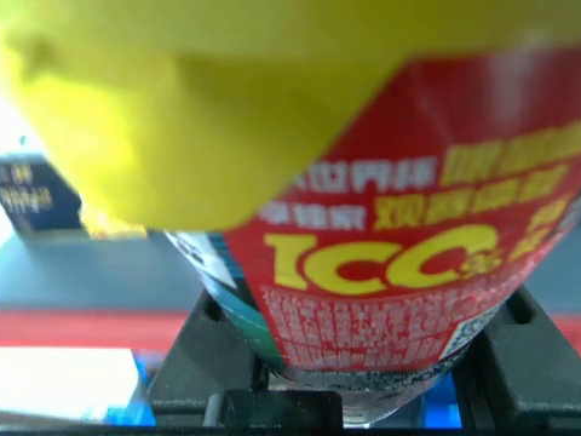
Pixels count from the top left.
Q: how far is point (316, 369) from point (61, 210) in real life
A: 47 cm
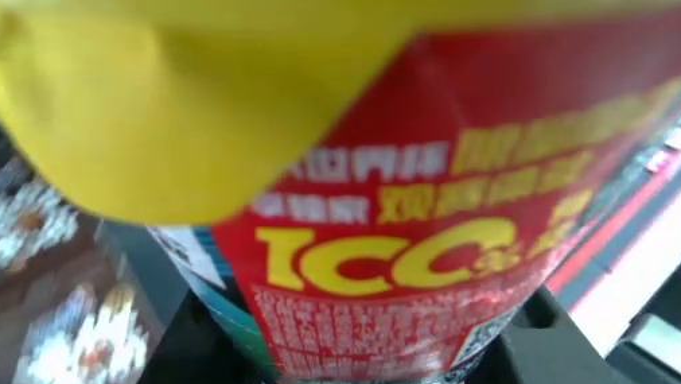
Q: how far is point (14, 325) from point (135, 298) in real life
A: 6 cm
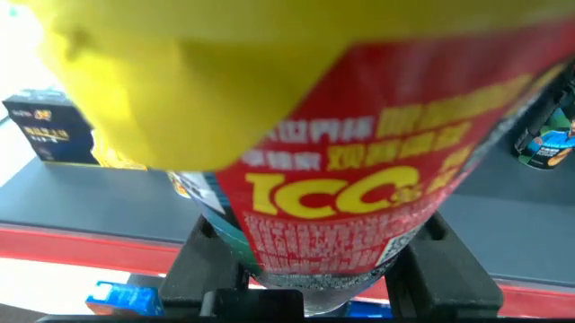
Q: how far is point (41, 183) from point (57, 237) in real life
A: 10 cm
